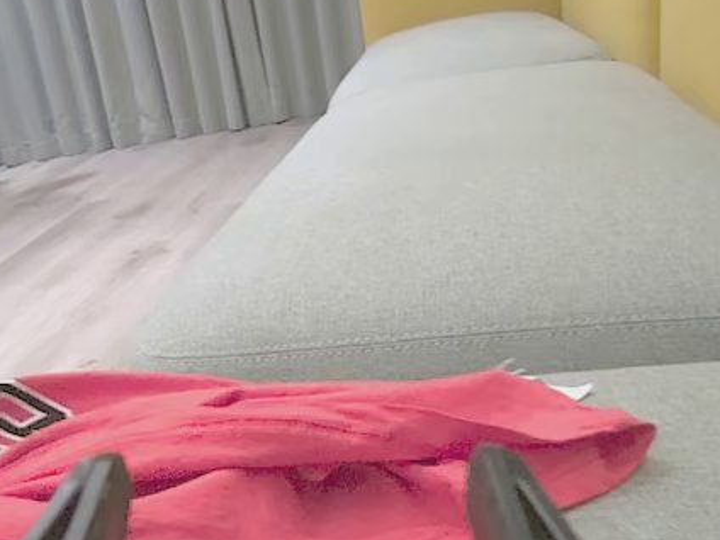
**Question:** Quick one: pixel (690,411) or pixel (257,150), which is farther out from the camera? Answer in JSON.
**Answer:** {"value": "pixel (257,150)"}

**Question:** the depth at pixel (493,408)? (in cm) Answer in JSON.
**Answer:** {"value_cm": 30.3}

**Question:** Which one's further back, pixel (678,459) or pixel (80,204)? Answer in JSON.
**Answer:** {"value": "pixel (80,204)"}

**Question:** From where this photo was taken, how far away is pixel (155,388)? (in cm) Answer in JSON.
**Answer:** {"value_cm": 33.4}

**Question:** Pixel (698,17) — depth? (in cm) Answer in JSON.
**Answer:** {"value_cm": 124.2}

